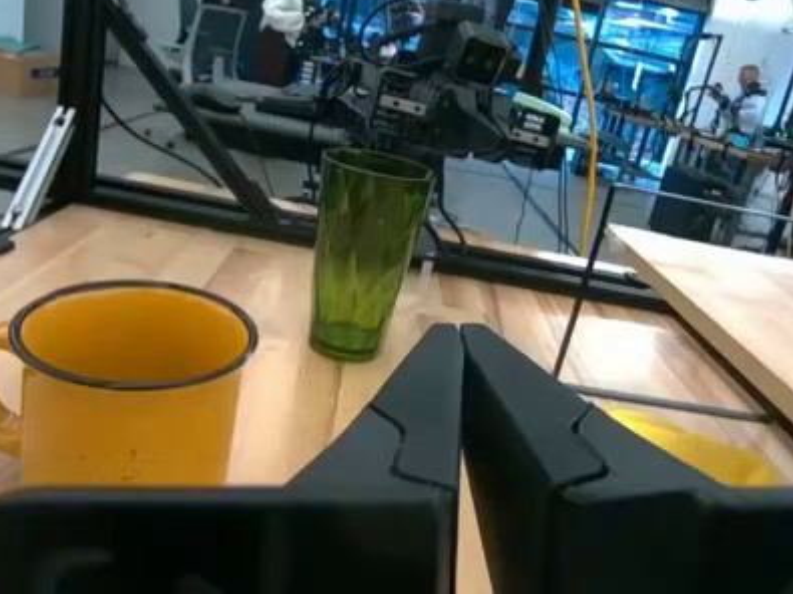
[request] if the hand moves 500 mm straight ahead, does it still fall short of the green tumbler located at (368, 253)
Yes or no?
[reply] no
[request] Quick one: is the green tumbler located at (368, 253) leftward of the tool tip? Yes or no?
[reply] yes
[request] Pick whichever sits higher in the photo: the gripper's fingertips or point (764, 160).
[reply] point (764, 160)
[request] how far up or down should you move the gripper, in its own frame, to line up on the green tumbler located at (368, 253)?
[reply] 130 mm down
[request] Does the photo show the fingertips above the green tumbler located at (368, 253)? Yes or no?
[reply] no
